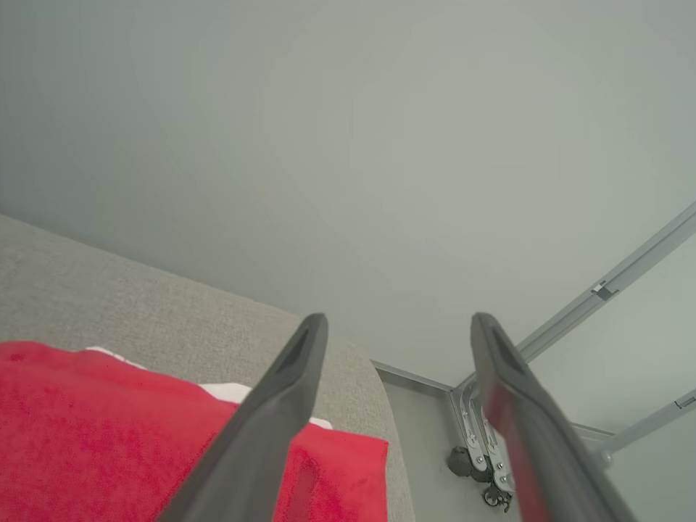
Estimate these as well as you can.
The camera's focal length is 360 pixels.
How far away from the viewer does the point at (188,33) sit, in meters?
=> Around 0.415 meters.
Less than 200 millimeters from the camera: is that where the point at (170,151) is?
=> No
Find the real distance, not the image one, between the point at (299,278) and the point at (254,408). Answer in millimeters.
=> ~549 millimeters
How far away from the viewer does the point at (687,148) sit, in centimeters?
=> That's 50.7 centimeters.
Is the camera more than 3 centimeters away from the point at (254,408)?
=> Yes
